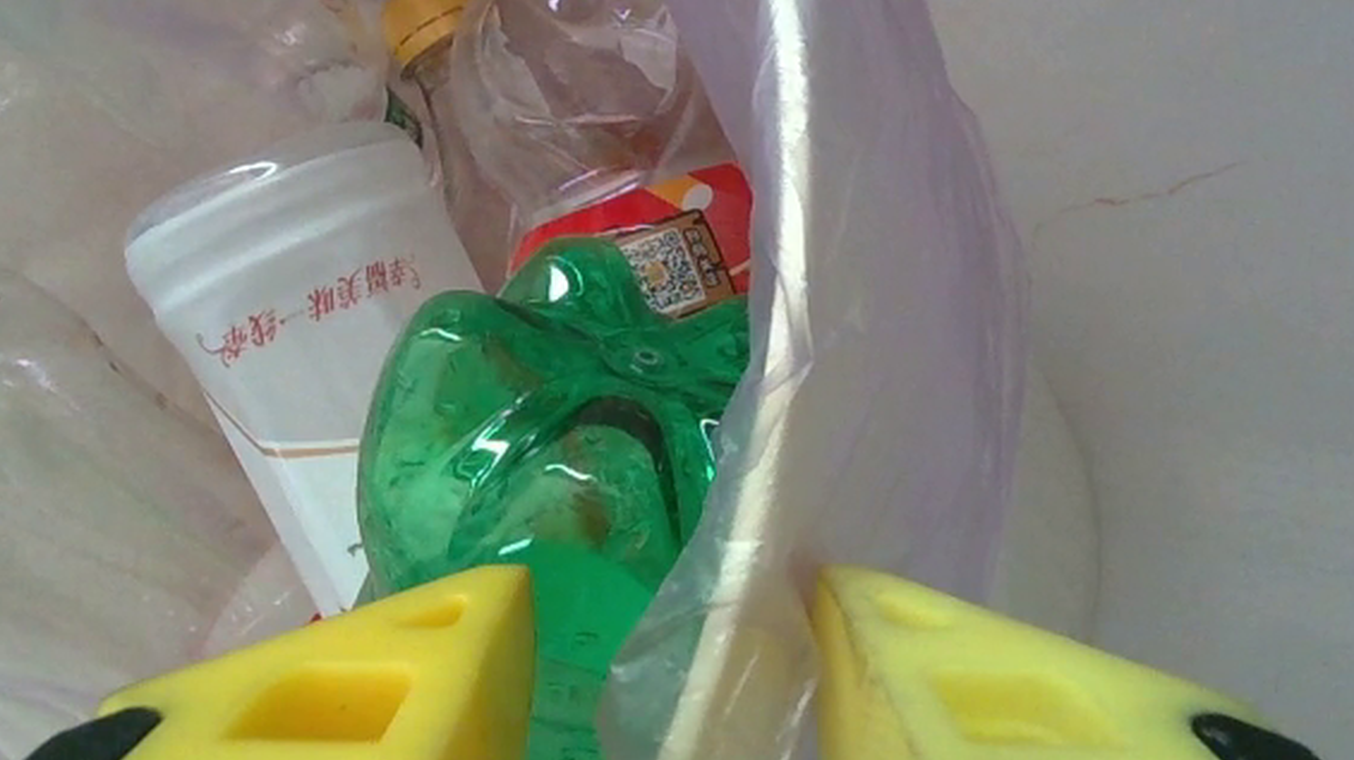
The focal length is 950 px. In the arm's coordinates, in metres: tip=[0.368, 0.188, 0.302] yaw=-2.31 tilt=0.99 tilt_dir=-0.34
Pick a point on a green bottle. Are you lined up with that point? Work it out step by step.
Green bottle: at (557, 444)
Where the gripper would land if lowered vertically: (672, 612)
Gap right in the image ≈ -0.021 m
Gap up in the image ≈ 0.021 m
Image right, in the arm's axes = (cos(yaw), sin(yaw)) = (cos(-2.31), sin(-2.31)) = (-0.674, -0.739)
Image up, in the arm's axes = (-sin(yaw), cos(yaw)) = (0.739, -0.674)
Move = gap right * image right + gap up * image up = -0.021 * (-0.674, -0.739) + 0.021 * (0.739, -0.674) = (0.030, 0.001) m
Target = tip + move = (0.368, 0.188) + (0.030, 0.001) = (0.398, 0.189) m
Distance to move = sqrt(0.030^2 + 0.001^2) = 0.030 m
Lined up (within 0.02 m)? 0.030 >= 0.02, so no
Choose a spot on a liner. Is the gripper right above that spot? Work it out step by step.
Liner: at (856, 178)
Where the gripper would land if lowered vertically: (672, 612)
Gap right in the image ≈ 0.024 m
Gap up in the image ≈ 0.041 m
Image right, in the arm's axes = (cos(yaw), sin(yaw)) = (cos(-2.31), sin(-2.31)) = (-0.674, -0.739)
Image up, in the arm's axes = (-sin(yaw), cos(yaw)) = (0.739, -0.674)
Move = gap right * image right + gap up * image up = 0.024 * (-0.674, -0.739) + 0.041 * (0.739, -0.674) = (0.014, -0.045) m
Target = tip + move = (0.368, 0.188) + (0.014, -0.045) = (0.382, 0.143) m
Distance to move = sqrt(0.014^2 + (-0.045)^2) = 0.047 m
Lined up (within 0.02 m)? 0.047 >= 0.02, so no
